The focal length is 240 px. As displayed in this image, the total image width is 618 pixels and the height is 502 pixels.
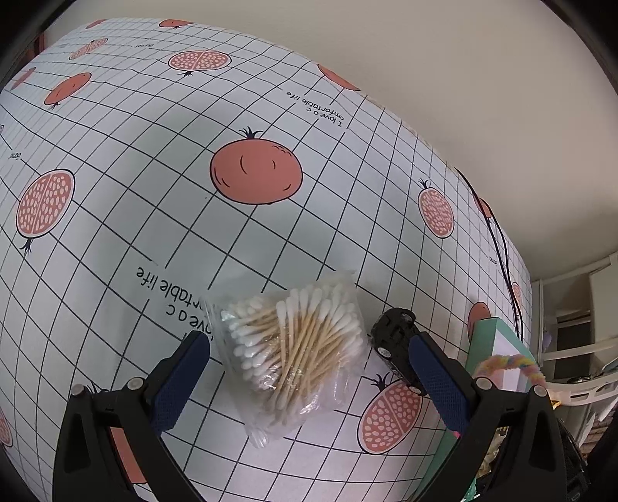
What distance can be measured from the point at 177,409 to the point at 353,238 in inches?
6.23

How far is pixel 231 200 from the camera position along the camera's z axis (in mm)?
148

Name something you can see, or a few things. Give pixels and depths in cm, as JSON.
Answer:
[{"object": "black toy car", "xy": [394, 340], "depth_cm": 14.2}, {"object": "teal box", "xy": [498, 348], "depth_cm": 22.9}]

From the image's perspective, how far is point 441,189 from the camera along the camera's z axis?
255 millimetres

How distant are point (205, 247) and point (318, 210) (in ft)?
0.279

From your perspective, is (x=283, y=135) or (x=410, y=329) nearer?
(x=410, y=329)

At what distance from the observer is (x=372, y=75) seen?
258 millimetres

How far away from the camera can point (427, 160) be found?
0.852 feet

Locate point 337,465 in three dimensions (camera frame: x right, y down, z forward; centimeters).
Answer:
(2.1, 14.5, 12.7)

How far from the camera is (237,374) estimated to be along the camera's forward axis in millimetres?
110

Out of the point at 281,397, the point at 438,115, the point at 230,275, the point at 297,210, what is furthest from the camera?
the point at 438,115

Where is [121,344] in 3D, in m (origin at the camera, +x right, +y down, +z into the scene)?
(-0.107, 0.045, 0.100)

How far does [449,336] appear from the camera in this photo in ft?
0.647

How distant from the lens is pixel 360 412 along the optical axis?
0.475ft

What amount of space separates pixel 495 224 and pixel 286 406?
1.363 feet

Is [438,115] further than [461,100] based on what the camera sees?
Yes

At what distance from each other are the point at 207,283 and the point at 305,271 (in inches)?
2.48

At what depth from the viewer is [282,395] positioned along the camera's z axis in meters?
0.106
